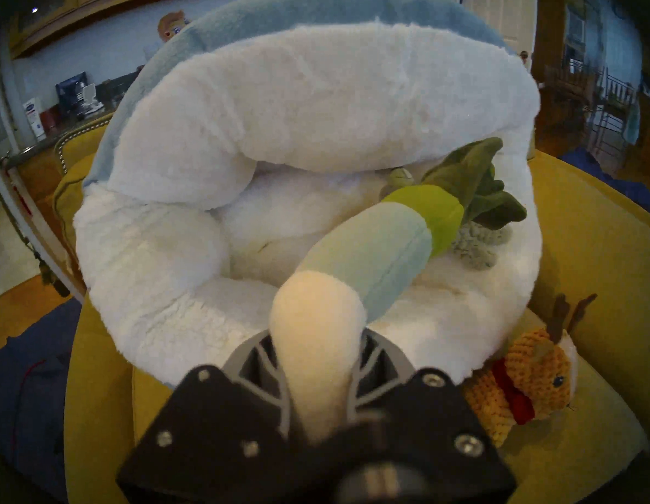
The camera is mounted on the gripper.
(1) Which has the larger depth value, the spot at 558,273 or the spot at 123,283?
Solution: the spot at 558,273
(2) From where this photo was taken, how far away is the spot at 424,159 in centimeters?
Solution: approximately 29.9cm
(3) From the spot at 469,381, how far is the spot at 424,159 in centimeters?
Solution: approximately 23.8cm
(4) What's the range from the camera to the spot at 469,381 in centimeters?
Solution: approximately 23.2cm
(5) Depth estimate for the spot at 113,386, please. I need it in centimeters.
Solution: approximately 34.8cm
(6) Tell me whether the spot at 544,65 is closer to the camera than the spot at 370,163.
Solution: no
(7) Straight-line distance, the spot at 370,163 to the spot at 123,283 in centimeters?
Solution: approximately 24.0cm
